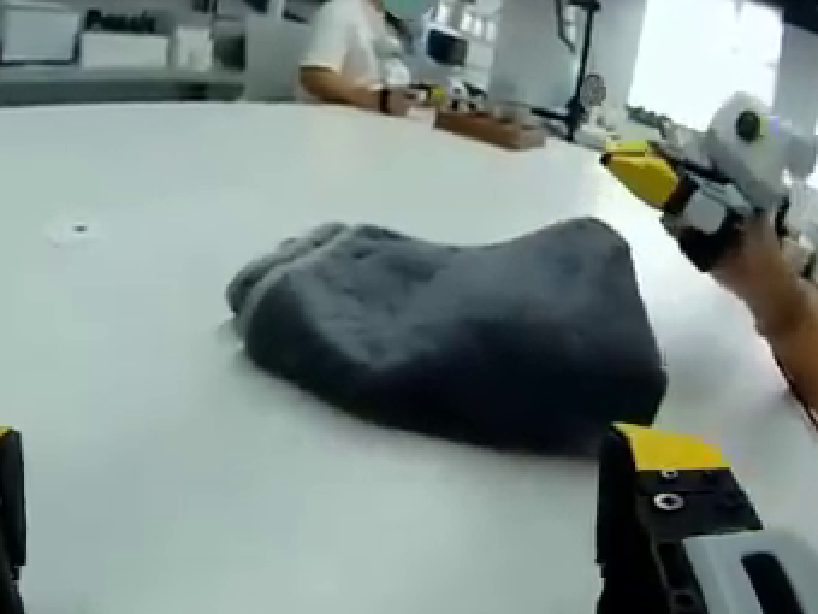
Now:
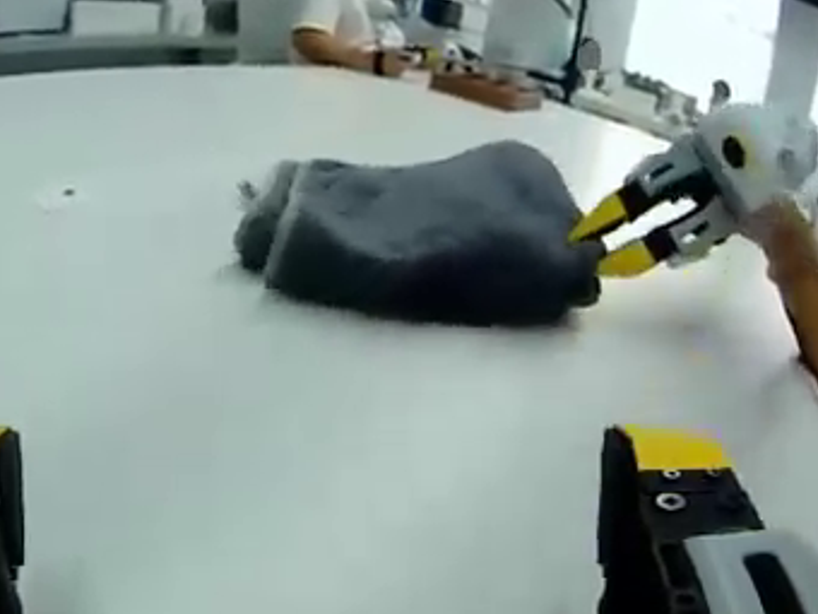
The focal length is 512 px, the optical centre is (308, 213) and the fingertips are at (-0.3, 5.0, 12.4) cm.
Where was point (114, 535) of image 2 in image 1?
[118, 569]
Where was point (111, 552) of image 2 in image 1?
[115, 586]
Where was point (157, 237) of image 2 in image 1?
[166, 276]
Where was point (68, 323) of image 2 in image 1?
[75, 358]
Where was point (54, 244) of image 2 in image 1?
[60, 280]
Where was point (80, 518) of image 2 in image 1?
[84, 552]
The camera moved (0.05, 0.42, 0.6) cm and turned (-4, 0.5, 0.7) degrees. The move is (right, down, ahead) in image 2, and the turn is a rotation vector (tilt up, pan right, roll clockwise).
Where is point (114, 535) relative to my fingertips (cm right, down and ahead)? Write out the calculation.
Match in image 1: (118, 569)
Lens distortion: too large to triangulate
Estimated depth ≈ 13.8 cm
Right of the camera ≈ -6.5 cm
Down from the camera ≈ 10.8 cm
Offset = (right, down, depth) − fingertips = (-6.5, 10.8, 13.8) − (-0.3, 5.0, 12.4) = (-6.2, 5.8, 1.4) cm
Between the fingers? no
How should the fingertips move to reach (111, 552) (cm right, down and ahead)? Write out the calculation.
Match in image 1: (115, 586)
Lens distortion: too large to triangulate
Estimated depth ≈ 13.1 cm
Right of the camera ≈ -6.4 cm
Down from the camera ≈ 11.1 cm
Offset = (right, down, depth) − fingertips = (-6.4, 11.1, 13.1) − (-0.3, 5.0, 12.4) = (-6.1, 6.1, 0.7) cm
Between the fingers? no
